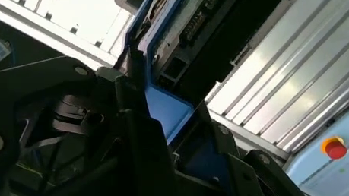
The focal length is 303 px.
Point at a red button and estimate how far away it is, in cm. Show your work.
Pixel: (334, 147)
Endpoints: (328, 137), (338, 159)
Span in the image = sqrt((338 - 328)**2 + (159 - 137)**2) = 24 px
Physical span ~ 3.8 cm
Distance = focal length * physical span / span in the image = 303 * 3.8 / 24 = 48.0 cm
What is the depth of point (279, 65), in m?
0.462
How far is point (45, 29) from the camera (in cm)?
43.9
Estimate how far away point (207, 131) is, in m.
0.123
